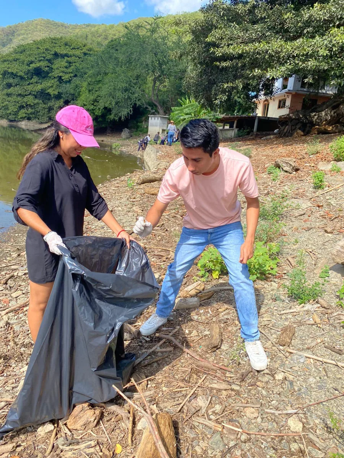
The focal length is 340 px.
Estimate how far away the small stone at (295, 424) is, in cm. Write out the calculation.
Edge pixels: (294, 414), (294, 432)
Real size ≈ 11.9 cm
Apparent size = 432 - 414 = 18 px
Depth = focal length * real size / apparent size = 340 * 11.9 / 18 = 224.8 cm
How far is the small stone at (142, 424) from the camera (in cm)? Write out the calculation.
Edge pixels: (144, 418), (137, 429)
Real size ≈ 9.3 cm
Apparent size = sqrt((144 - 137)^2 + (429 - 418)^2) = 13 px
Depth = focal length * real size / apparent size = 340 * 9.3 / 13 = 243.2 cm
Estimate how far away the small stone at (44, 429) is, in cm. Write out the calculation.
Edge pixels: (36, 433), (53, 424)
Real size ≈ 12.4 cm
Apparent size = sqrt((53 - 36)^2 + (433 - 424)^2) = 19 px
Depth = focal length * real size / apparent size = 340 * 12.4 / 19 = 221.9 cm
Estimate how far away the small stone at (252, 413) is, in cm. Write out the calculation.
Edge pixels: (244, 412), (258, 412)
Real size ≈ 9.9 cm
Apparent size = 258 - 244 = 14 px
Depth = focal length * real size / apparent size = 340 * 9.9 / 14 = 240.4 cm
